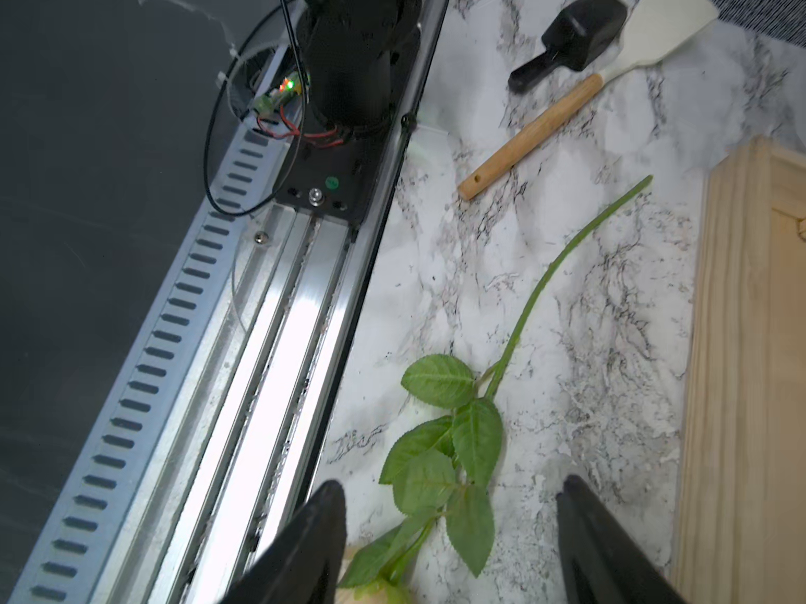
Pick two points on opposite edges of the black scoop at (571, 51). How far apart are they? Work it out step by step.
Actual size: about 5.1 cm
Edge pixels: (547, 29), (586, 64)
Apparent size = sqrt((586 - 547)^2 + (64 - 29)^2) = 52 px
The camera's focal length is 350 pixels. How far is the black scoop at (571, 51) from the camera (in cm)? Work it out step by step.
Distance = focal length * actual size / apparent size = 350 * 5.1 / 52 = 34.3 cm
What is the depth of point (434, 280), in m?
0.27
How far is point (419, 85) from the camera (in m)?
0.32
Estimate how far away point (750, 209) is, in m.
0.27
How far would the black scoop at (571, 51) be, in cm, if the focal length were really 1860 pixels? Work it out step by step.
Distance = focal length * actual size / apparent size = 1860 * 5.1 / 52 = 182.4 cm
